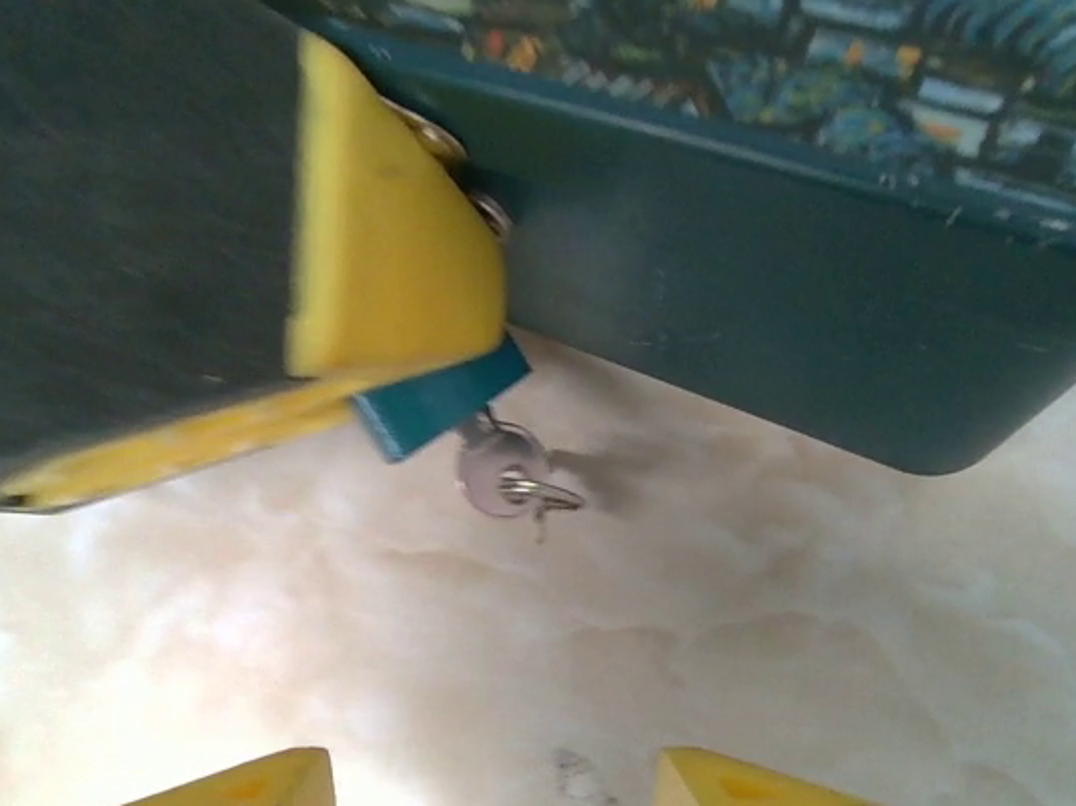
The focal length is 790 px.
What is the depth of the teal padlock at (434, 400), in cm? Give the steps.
Physical size: about 2.4 cm
Edges: (372, 432), (524, 356)
Size in pixels = sqrt((524 - 372)^2 + (432 - 356)^2) = 170 px
Depth = focal length * physical size / size in pixels = 790 * 2.4 / 170 = 11.2 cm
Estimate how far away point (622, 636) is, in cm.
14.6
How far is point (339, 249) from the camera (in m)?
0.078
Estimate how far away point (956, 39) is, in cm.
7.0
